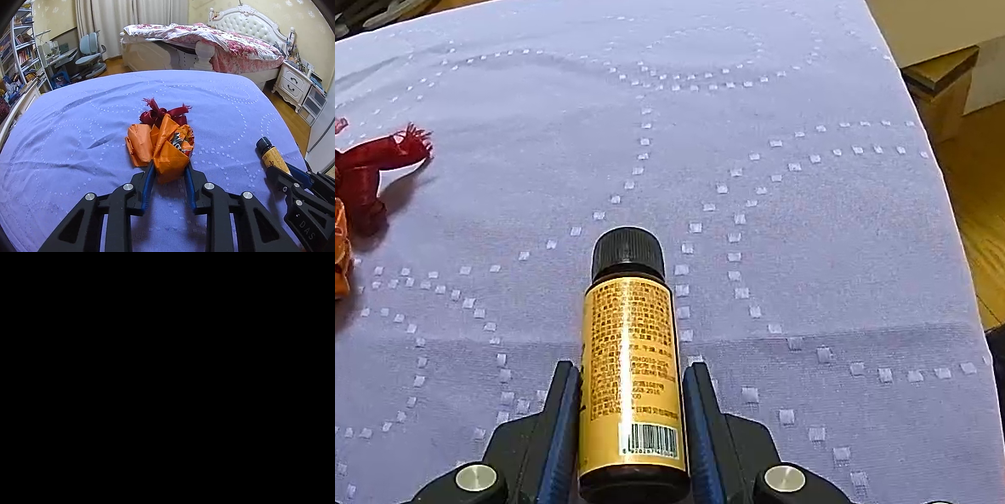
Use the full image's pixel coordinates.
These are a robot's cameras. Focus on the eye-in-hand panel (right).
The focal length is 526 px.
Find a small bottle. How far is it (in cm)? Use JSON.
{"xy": [630, 374], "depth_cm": 10.6}
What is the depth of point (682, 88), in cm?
21.0
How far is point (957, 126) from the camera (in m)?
0.959
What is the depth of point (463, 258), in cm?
17.2
